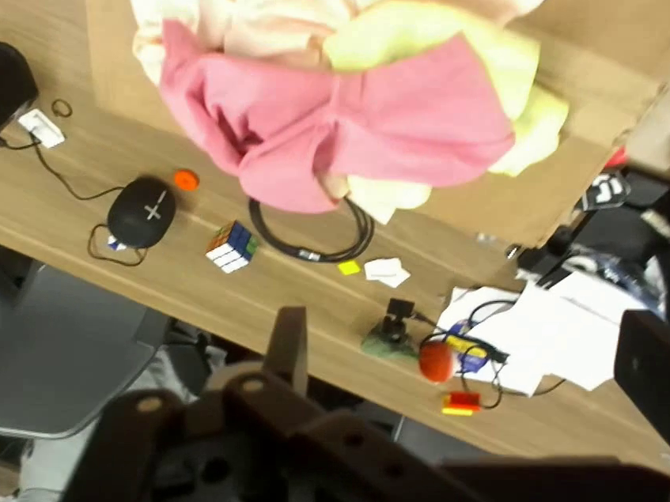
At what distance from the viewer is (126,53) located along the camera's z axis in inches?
20.14

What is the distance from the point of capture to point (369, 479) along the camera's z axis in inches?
3.26

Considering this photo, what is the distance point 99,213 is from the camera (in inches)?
42.63

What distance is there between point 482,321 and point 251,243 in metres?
0.449

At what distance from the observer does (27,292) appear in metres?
1.623

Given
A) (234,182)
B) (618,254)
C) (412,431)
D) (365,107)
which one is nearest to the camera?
(365,107)

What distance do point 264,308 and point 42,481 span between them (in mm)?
875

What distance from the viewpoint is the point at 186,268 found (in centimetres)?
115.0

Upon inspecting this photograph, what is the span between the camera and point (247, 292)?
1174 mm

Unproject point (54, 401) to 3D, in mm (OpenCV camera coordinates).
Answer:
(-608, 327, 1285)

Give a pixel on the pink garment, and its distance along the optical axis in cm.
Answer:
(352, 120), 40.0 cm

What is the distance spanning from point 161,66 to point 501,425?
1161mm

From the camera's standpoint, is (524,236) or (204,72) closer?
(204,72)

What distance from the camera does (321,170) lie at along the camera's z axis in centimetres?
43.5

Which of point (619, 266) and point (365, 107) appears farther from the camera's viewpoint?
point (619, 266)

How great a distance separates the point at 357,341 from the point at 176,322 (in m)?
0.624

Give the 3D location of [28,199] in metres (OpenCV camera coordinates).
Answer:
(-0.565, -0.095, 1.093)

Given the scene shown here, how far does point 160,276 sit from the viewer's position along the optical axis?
1.182 m
